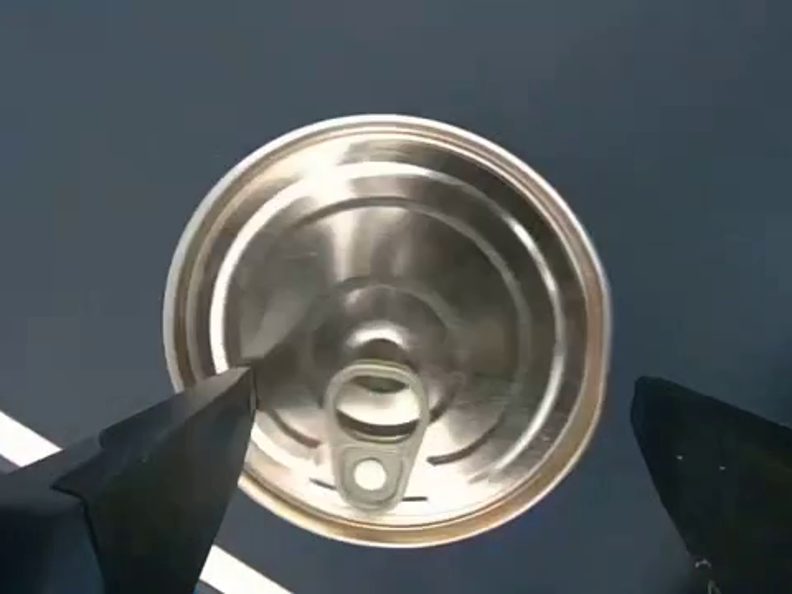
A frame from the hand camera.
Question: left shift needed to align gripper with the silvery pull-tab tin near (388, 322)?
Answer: yes

